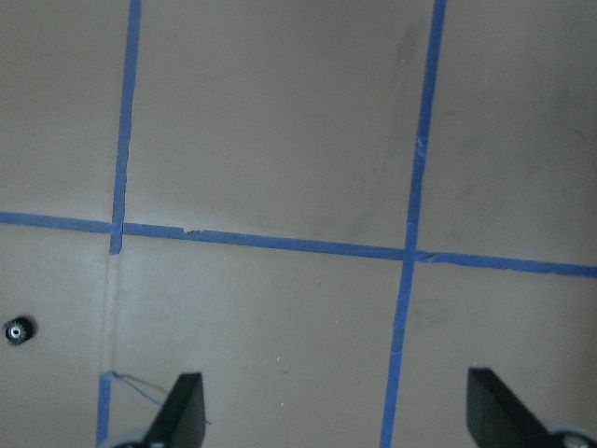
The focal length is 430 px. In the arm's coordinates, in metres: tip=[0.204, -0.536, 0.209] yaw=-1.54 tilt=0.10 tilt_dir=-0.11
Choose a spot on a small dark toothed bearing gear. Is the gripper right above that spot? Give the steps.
Small dark toothed bearing gear: pixel (20, 330)
Spot straight below the gripper: (312, 288)
Offset right in the picture ≈ -0.247 m
Offset up in the picture ≈ -0.028 m
Picture right, in the arm's axes = (cos(yaw), sin(yaw)) = (cos(-1.54), sin(-1.54)) = (0.031, -1.000)
Picture up, in the arm's axes = (-sin(yaw), cos(yaw)) = (1.000, 0.031)
Move = offset right × picture right + offset up × picture up = -0.247 × (0.031, -1.000) + (-0.028) × (1.000, 0.031) = (-0.036, 0.246) m
New position = tip + move = (0.204, -0.536) + (-0.036, 0.246) = (0.168, -0.290) m
Distance to move = √((-0.036)² + 0.246²) = 0.249 m
Lined up (within 0.02 m)? 0.249 ≥ 0.02, so no
